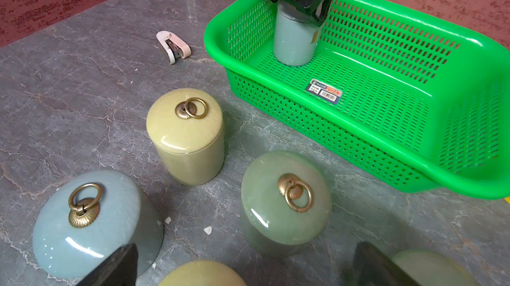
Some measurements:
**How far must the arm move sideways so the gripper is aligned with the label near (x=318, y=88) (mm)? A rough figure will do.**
right: 128

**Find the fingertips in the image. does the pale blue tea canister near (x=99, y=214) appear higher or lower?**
higher

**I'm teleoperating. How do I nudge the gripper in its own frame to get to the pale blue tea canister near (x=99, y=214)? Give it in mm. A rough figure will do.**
left: 112, down: 46 and forward: 66

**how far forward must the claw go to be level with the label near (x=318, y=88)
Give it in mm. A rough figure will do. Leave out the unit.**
313

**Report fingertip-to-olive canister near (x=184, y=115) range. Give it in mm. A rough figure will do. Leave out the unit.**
160

